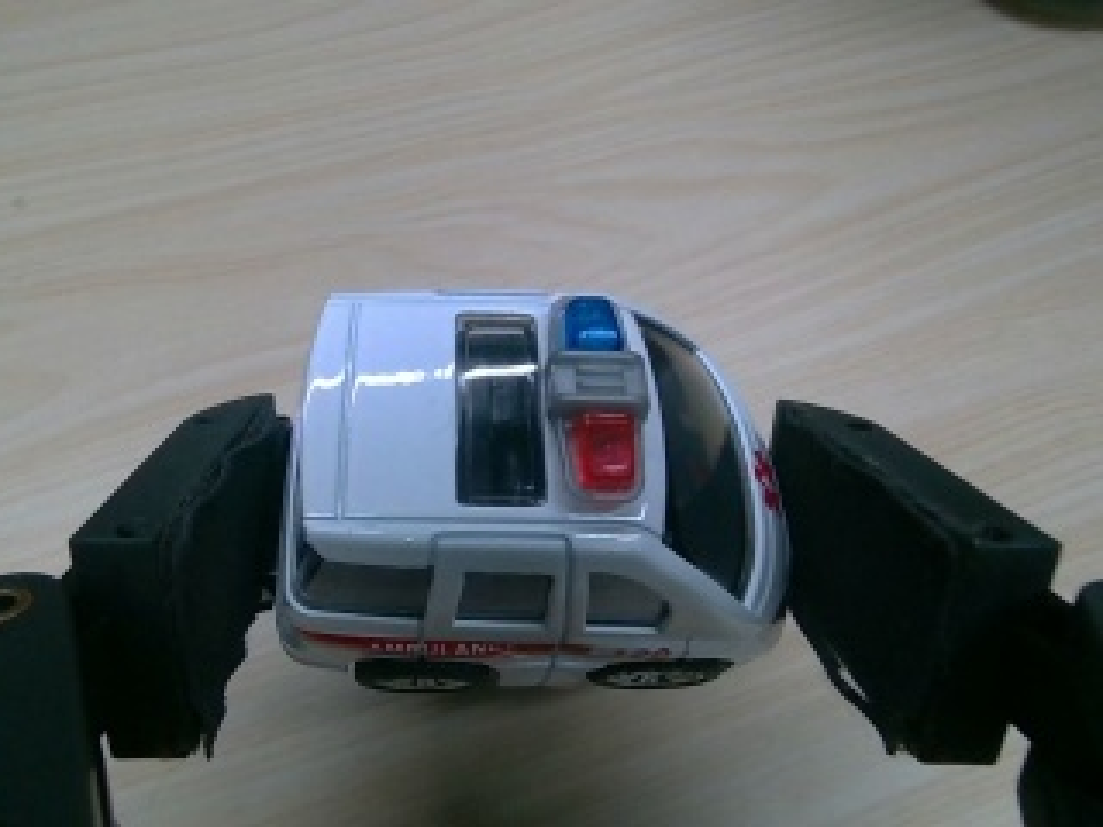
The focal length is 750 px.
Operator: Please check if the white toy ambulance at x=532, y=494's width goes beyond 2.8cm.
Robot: yes
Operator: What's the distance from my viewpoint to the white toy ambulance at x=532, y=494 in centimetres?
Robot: 7.4
